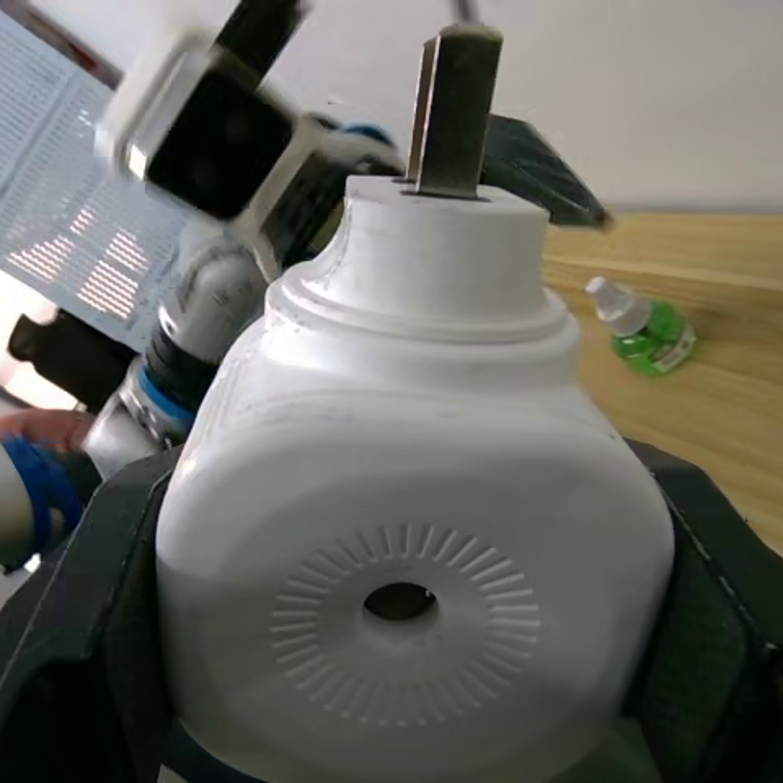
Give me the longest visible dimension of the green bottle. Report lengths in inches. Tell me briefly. That's around 3.1 inches.
